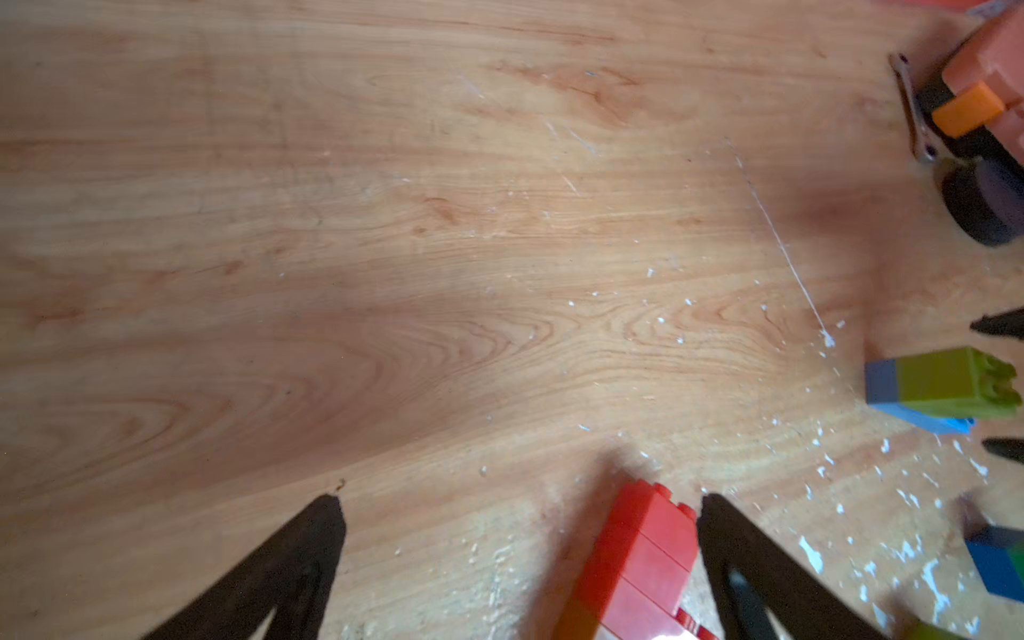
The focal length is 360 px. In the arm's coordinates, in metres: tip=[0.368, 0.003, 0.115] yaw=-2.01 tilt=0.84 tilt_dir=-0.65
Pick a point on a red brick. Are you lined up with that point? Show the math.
Red brick: pixel (644, 554)
Going straight down, the gripper lands at: (475, 480)
Error right in the image ~ 0.075 m
Error up in the image ~ -0.028 m
Image right, in the arm's axes = (cos(yaw), sin(yaw)) = (cos(-2.01), sin(-2.01)) = (-0.425, -0.905)
Image up, in the arm's axes = (-sin(yaw), cos(yaw)) = (0.905, -0.425)
Move = error right * image right + error up * image up = 0.075 * (-0.425, -0.905) + (-0.028) * (0.905, -0.425) = (-0.057, -0.056) m
New position = tip + move = (0.368, 0.003) + (-0.057, -0.056) = (0.311, -0.053) m
Length of the move = sqrt((-0.057)**2 + (-0.056)**2) = 0.080 m
Lined up (within 0.02 m)? 0.080 >= 0.02, so no
